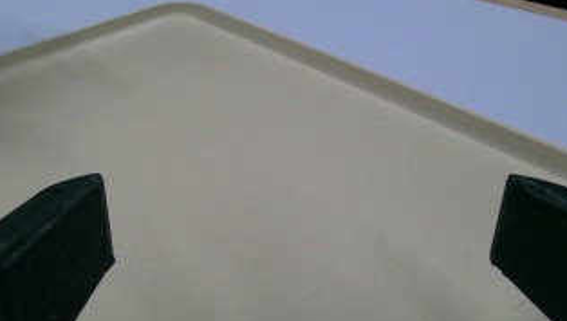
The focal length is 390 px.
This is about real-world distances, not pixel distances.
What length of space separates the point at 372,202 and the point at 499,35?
0.245 meters

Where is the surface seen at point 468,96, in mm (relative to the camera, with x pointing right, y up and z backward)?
(126, 44, -276)

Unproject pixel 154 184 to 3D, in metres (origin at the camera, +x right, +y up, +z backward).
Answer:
(-0.068, -0.013, -0.204)

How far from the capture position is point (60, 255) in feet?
0.216

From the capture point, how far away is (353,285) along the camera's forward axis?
16.3cm

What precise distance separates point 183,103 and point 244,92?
4.2cm

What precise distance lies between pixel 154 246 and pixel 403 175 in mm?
132

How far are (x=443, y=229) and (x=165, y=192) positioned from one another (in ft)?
0.451

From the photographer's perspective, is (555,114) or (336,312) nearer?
(336,312)

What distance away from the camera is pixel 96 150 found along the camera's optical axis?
8.78 inches

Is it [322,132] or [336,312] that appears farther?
[322,132]

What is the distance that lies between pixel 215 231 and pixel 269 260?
0.030 metres

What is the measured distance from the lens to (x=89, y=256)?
7.4cm

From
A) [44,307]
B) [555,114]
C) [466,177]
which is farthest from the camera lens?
[555,114]

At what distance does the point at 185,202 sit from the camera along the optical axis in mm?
195

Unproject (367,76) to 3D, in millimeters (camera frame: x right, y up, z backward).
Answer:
(57, 57, -273)

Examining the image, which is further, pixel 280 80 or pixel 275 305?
pixel 280 80

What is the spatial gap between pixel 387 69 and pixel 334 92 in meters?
0.058

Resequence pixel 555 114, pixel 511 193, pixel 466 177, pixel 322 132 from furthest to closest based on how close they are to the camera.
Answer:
1. pixel 555 114
2. pixel 322 132
3. pixel 466 177
4. pixel 511 193

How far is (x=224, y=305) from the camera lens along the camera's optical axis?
0.155 metres

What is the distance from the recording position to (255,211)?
19.2 cm

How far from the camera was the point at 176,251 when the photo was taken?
173mm

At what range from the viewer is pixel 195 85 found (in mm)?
278
